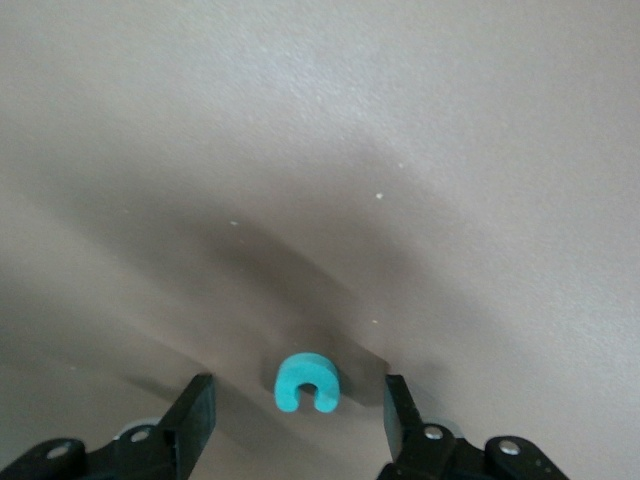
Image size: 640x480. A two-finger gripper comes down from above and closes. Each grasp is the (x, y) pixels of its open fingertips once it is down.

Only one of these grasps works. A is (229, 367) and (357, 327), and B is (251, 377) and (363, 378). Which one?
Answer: B

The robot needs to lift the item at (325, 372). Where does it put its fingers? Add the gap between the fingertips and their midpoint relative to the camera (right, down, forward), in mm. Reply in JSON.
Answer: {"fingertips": [[249, 380], [365, 380]], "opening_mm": 45, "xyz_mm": [-6, 52, 149]}

